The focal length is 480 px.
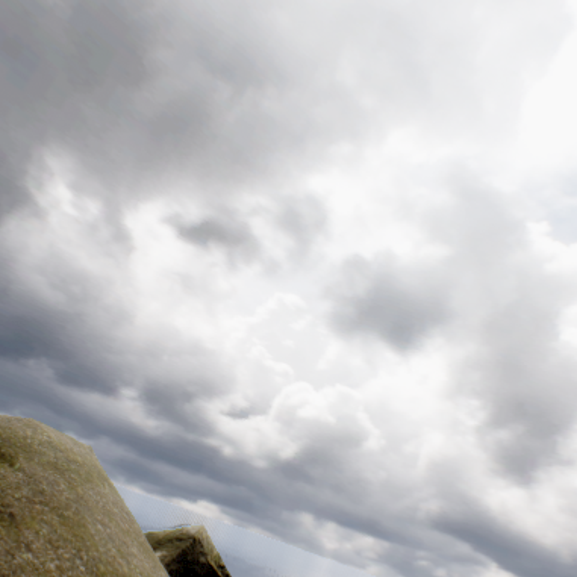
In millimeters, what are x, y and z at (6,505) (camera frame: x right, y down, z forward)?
(-4099, 3173, 6457)

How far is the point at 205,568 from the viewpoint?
25.8 meters

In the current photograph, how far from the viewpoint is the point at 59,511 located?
7148mm

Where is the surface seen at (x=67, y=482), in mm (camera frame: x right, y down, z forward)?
(-4039, 3569, 8205)

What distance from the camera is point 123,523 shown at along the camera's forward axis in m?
9.26

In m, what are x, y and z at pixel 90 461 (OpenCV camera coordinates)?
(-4.66, 4.09, 10.62)

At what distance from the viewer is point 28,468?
7.55 metres

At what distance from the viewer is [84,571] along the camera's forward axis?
640 cm

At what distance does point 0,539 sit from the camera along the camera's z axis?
19.0 ft

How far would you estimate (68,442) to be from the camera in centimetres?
1016

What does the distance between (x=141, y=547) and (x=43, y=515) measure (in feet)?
10.4

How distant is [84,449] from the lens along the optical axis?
1104 cm

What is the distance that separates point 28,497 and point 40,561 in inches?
50.8

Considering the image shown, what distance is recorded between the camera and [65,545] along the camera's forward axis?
259 inches
